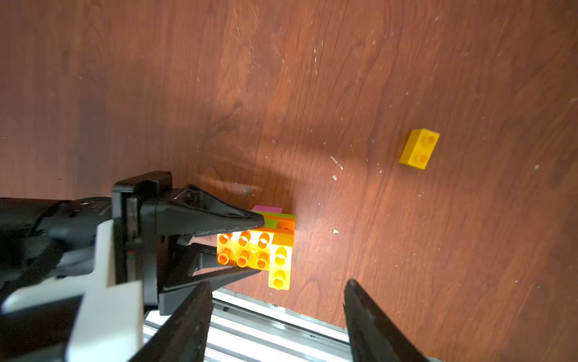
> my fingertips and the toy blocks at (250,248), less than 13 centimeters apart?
yes
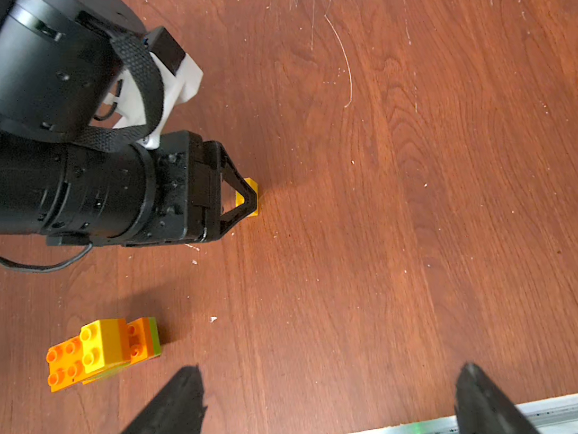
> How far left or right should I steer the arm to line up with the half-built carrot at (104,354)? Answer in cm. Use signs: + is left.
+17.7
